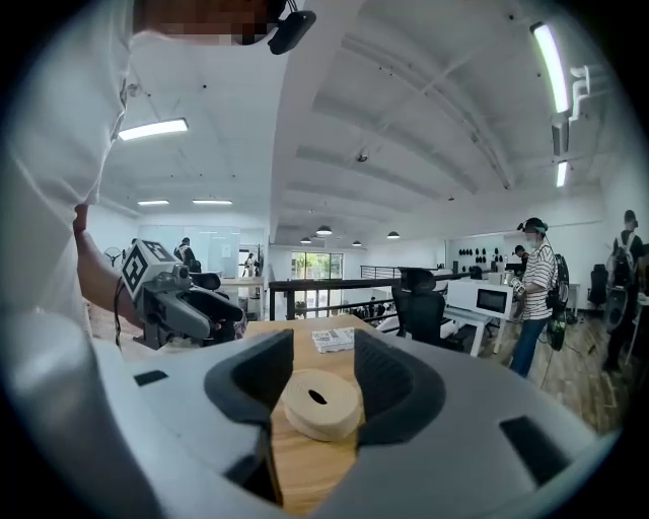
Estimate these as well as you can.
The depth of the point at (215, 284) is 1.12 metres.
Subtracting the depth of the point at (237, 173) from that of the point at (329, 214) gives 2.54 metres.
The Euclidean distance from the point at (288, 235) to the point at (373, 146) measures 5.63 metres.
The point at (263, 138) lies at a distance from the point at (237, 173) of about 1.68 metres.
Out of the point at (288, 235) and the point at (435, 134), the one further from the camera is the point at (288, 235).
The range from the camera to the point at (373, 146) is 2.62 metres.
